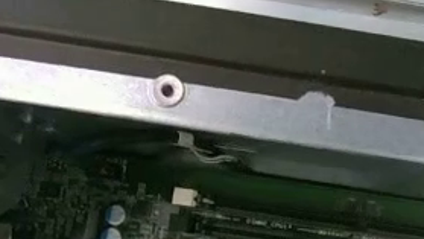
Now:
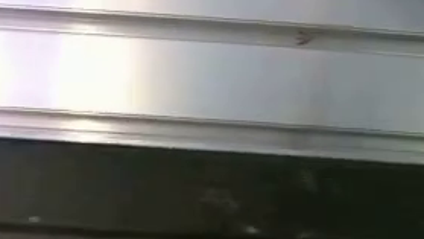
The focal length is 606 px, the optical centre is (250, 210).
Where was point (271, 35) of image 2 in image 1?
[353, 5]
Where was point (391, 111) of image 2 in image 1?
out of view
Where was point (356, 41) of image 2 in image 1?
out of view
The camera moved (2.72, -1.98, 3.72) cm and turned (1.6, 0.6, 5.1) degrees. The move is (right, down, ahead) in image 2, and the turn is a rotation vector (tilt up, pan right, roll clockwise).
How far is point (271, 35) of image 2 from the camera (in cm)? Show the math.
In image 1: (353, 5)
Lens distortion: small
Corrected for the turn = (353, 5) rotated by (-1.6, -0.6, -5.1) degrees = (328, 16)
Shift in x = 328 - 271 = 57 px
Pixels from centre = 328 - 250 = 78 px
Depth = (focal length * move right - pixels from centre * move ahead) / shift = (606 * 2.72 - 78 * 3.72) / 57 = (1648.32 - 290.16) / 57 = 1358.16 / 57 = 23.8 cm
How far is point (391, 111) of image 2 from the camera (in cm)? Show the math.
In image 1: out of view, so can't triangulate
Estimated depth ≈ 23.6 cm
